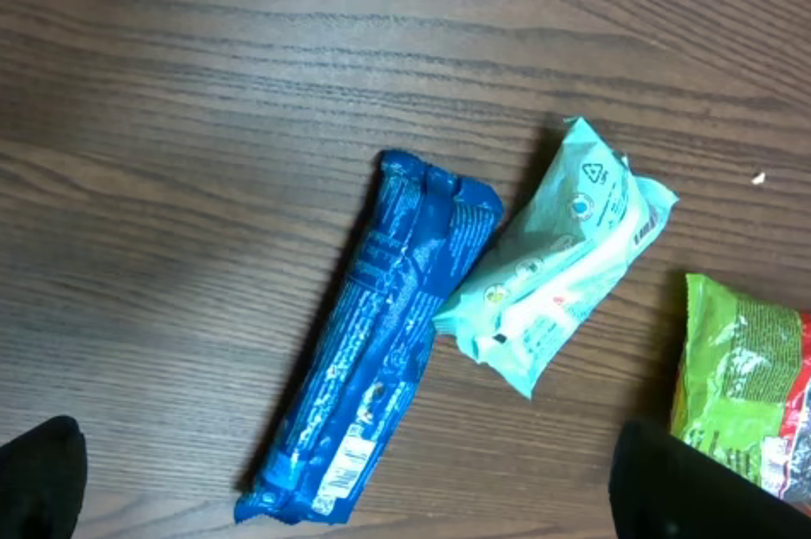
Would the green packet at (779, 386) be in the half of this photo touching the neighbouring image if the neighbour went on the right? yes
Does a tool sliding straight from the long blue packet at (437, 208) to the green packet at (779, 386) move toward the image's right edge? yes
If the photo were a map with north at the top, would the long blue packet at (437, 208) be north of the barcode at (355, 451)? yes
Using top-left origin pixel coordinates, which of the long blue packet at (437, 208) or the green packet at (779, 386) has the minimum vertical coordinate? the long blue packet
